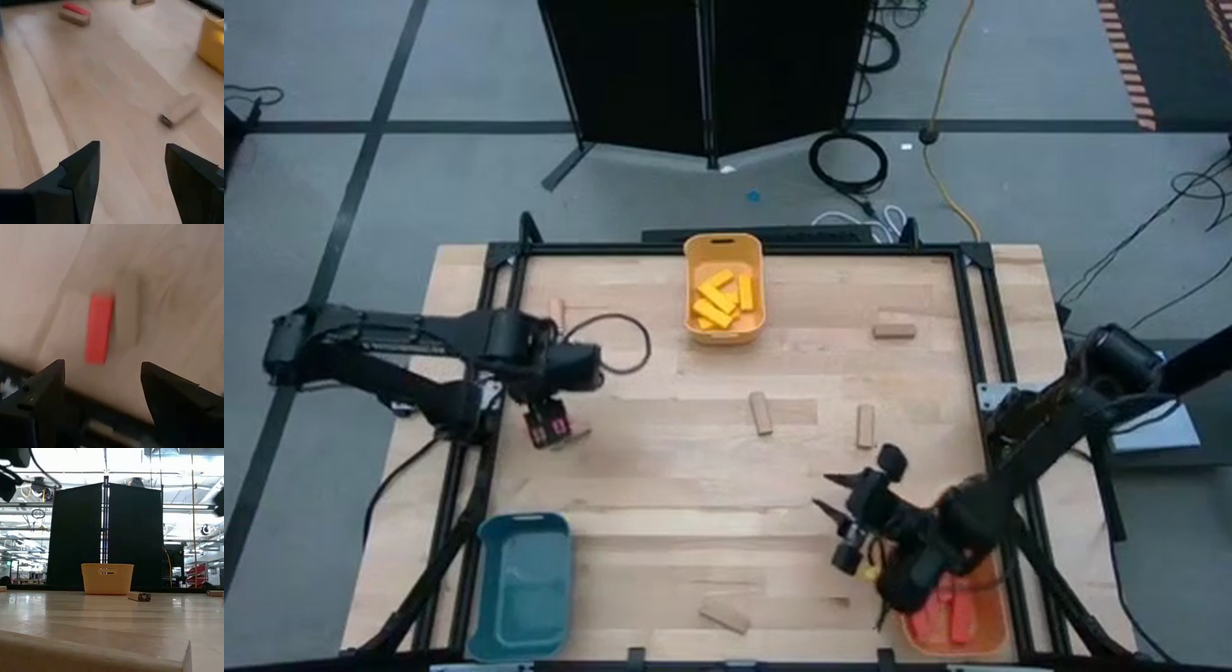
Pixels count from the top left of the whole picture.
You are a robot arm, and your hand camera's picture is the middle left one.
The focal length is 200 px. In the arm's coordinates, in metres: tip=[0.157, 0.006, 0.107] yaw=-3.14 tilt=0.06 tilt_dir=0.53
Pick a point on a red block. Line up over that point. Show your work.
Red block: pixel (99, 336)
Going straight down, the gripper lands at: (103, 319)
Gap right in the picture: about -0.004 m
Gap up in the picture: about -0.017 m
Picture right, in the arm's axes = (cos(yaw), sin(yaw)) = (cos(-3.14), sin(-3.14)) = (-1.000, -0.002)
Picture up, in the arm's axes = (-sin(yaw), cos(yaw)) = (0.002, -1.000)
Move = gap right * picture right + gap up * picture up = -0.004 * (-1.000, -0.002) + (-0.017) * (0.002, -1.000) = (0.004, 0.017) m
Target = tip + move = (0.157, 0.006) + (0.004, 0.017) = (0.161, 0.023) m
Distance to move = sqrt(0.004^2 + 0.017^2) = 0.017 m
Lined up before the move (within 0.02 m)? 0.017 < 0.02, so yes
